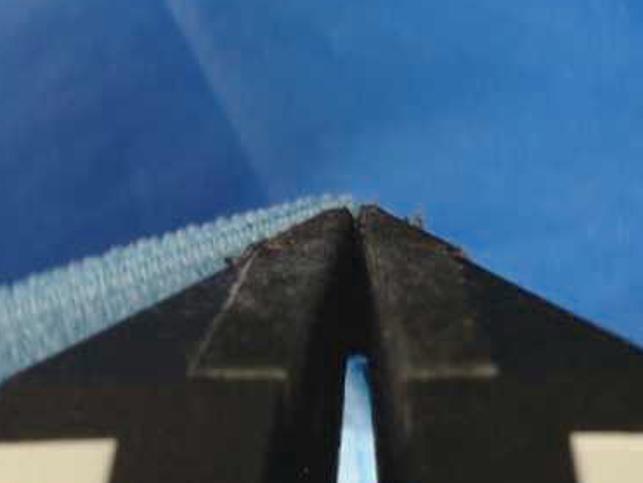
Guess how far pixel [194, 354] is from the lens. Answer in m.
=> 0.094 m
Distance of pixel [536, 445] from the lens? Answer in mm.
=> 78 mm
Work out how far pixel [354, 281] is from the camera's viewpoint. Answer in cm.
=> 14.3 cm
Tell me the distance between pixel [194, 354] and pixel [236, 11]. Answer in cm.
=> 25.4 cm
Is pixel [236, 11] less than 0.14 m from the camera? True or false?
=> False
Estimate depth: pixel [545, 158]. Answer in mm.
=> 335 mm
